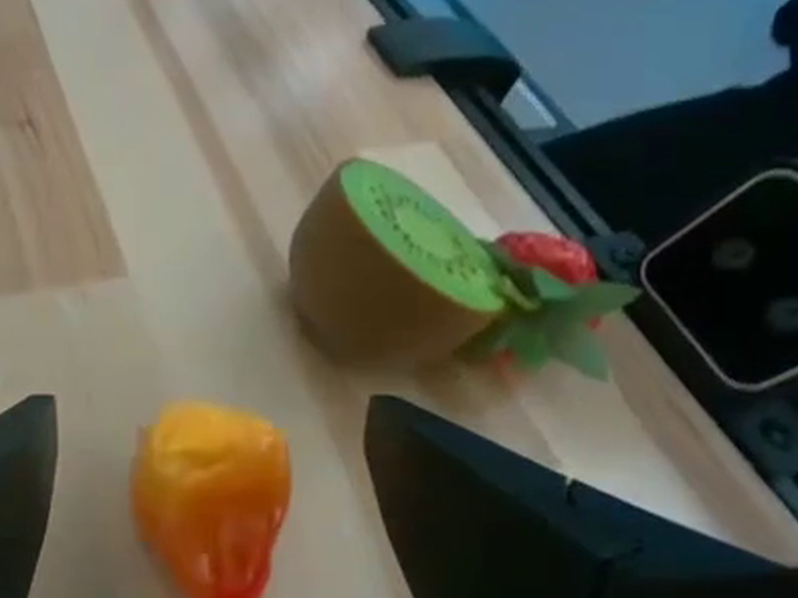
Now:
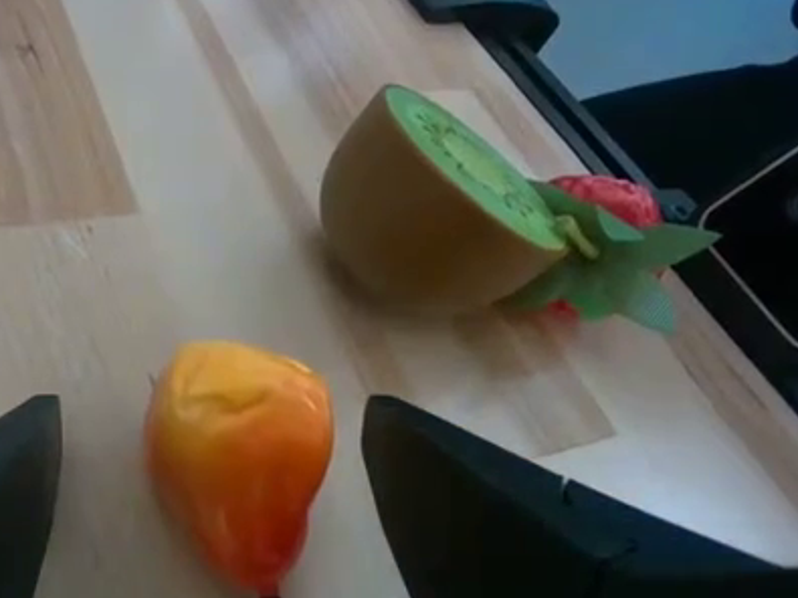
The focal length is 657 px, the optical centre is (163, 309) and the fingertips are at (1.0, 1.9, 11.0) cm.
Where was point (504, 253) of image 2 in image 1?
[443, 314]
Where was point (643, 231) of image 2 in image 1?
[576, 287]
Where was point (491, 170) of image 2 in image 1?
[440, 236]
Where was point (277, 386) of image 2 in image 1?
[242, 444]
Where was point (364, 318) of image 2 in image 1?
[330, 368]
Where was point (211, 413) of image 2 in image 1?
[184, 467]
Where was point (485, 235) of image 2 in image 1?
[425, 299]
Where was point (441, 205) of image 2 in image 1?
[385, 274]
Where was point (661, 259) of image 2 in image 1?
[594, 312]
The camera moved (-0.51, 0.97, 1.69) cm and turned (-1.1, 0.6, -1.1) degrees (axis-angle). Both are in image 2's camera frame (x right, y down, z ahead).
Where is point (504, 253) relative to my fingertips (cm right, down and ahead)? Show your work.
Same point in image 1: (443, 314)
Lens distortion: small
Without the rotation = (443, 314) rotated by (1.1, -0.6, 1.1) degrees = (435, 307)
Disparity in x = 435 - 504 = -69 px
Pixels from centre = 435 - 163 = 272 px
Depth = (focal length · move right - pixels from centre · move ahead) / disparity = (657 · (-0.51) - 272 · 1.69) / (-69) = (-335.07 - 459.68) / (-69) = -794.75 / (-69) = 11.5 cm
Right of the camera = (x - centre x) · depth / focal length = (504 - 163) · 11.5 / 657 = 6.0 cm
Down from the camera = (y - centre y) · depth / focal length = (253 - 309) · 11.5 / 657 = -1.0 cm
Offset = (right, down, depth) - fingertips = (6.0, -1.0, 11.5) - (1.0, 1.9, 11.0) = (5.0, -2.9, 0.5) cm
Between the fingers? no
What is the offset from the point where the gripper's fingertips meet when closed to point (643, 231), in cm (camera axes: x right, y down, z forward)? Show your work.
Same point in image 1: (576, 287)
Lens distortion: small
Without the rotation = (576, 287) rotated by (1.1, -0.6, 1.1) degrees = (567, 282)
Disparity in x = 567 - 643 = -76 px
Pixels from centre = 567 - 163 = 404 px
Depth = (focal length · move right - pixels from centre · move ahead) / disparity = (657 · (-0.51) - 404 · 1.69) / (-76) = (-335.07 - 682.76) / (-76) = -1017.83 / (-76) = 13.4 cm
Right of the camera = (x - centre x) · depth / focal length = (643 - 163) · 13.4 / 657 = 9.8 cm
Down from the camera = (y - centre y) · depth / focal length = (231 - 309) · 13.4 / 657 = -1.6 cm
Offset = (right, down, depth) - fingertips = (9.8, -1.6, 13.4) - (1.0, 1.9, 11.0) = (8.8, -3.5, 2.4) cm
Between the fingers? no
